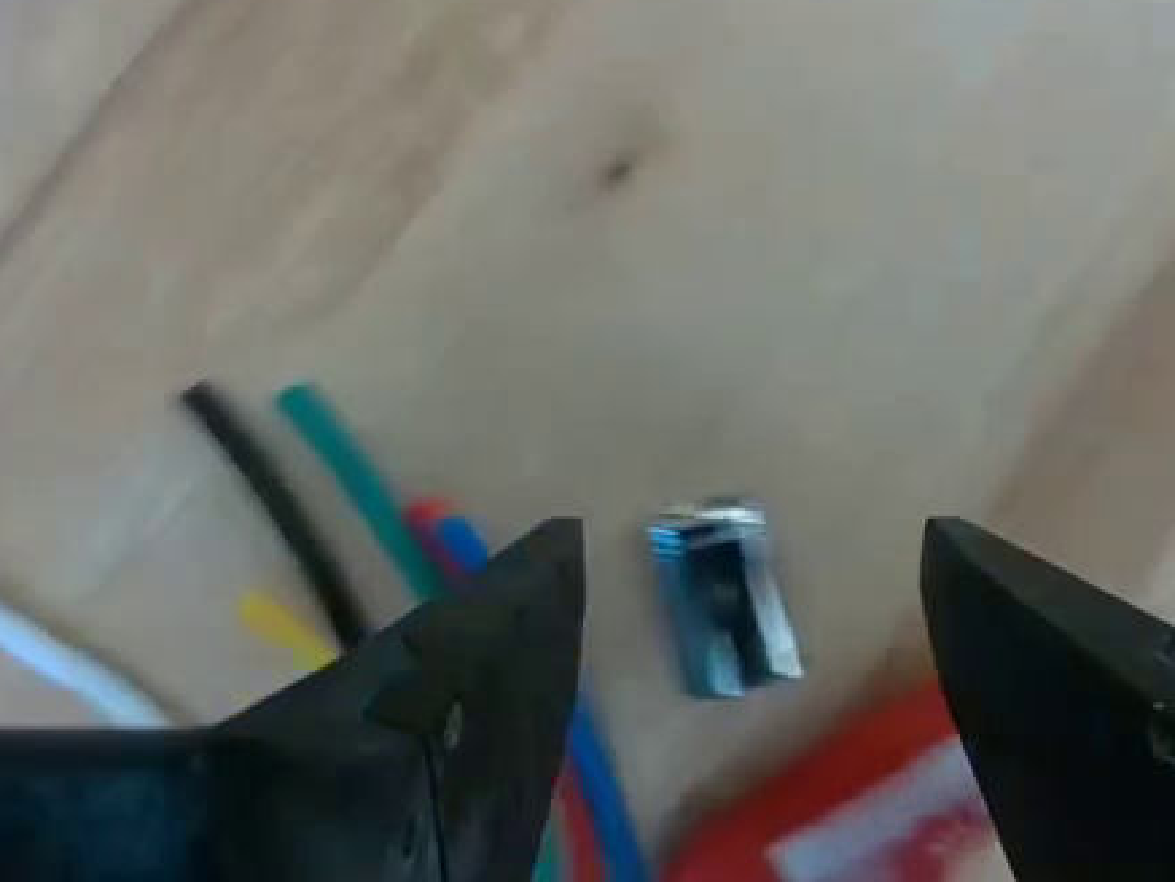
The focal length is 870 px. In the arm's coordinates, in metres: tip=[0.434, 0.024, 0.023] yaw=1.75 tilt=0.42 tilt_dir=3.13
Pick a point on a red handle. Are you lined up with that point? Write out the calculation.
Red handle: pixel (880, 791)
Where the gripper would land: (750, 549)
Offset right in the picture ≈ 0.019 m
Offset up in the picture ≈ -0.036 m
Picture right, in the arm's axes = (cos(yaw), sin(yaw)) = (cos(1.75), sin(1.75)) = (-0.178, 0.984)
Picture up, in the arm's axes = (-sin(yaw), cos(yaw)) = (-0.984, -0.178)
Move = offset right × picture right + offset up × picture up = 0.019 × (-0.178, 0.984) + (-0.036) × (-0.984, -0.178) = (0.032, 0.025) m
Target = tip + move = (0.434, 0.024) + (0.032, 0.025) = (0.466, 0.049) m
Length of the move = √(0.032² + 0.025²) = 0.041 m
Lined up (within 0.02 m)? 0.041 ≥ 0.02, so no
